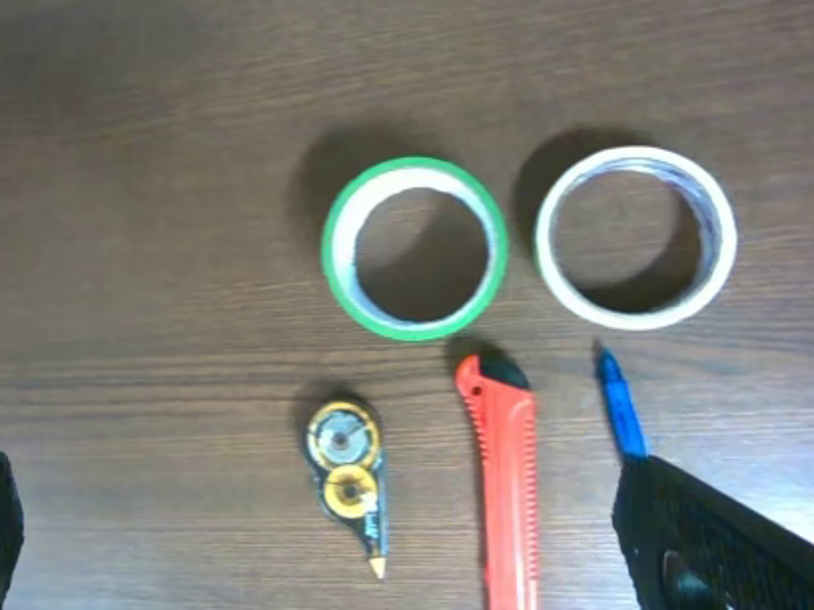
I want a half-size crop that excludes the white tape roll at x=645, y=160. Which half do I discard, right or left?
right
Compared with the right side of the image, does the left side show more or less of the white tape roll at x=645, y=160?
less
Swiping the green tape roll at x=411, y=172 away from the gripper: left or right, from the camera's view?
right
